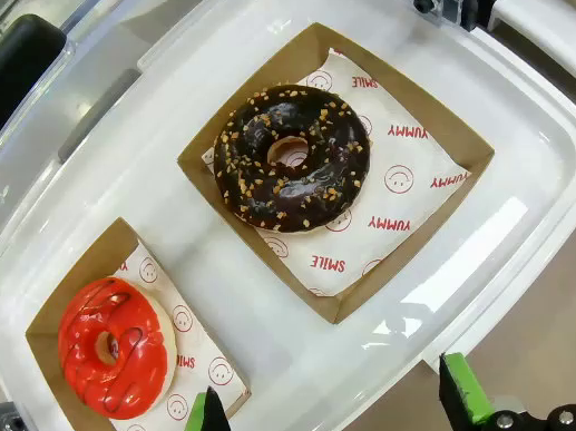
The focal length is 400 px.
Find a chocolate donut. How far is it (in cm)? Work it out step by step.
Position in the image: (279, 197)
Edges: (214, 158), (368, 158)
Apparent span = 368 - 214 = 154 px
Real span ~ 8.7 cm
Distance = focal length * real span / apparent span = 400 * 8.7 / 154 = 22.6 cm
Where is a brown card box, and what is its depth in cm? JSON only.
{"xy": [305, 52], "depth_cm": 24.1}
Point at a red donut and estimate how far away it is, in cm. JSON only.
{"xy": [115, 340], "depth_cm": 24.1}
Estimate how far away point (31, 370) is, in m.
0.28
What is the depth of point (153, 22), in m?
0.27
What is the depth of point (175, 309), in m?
0.26
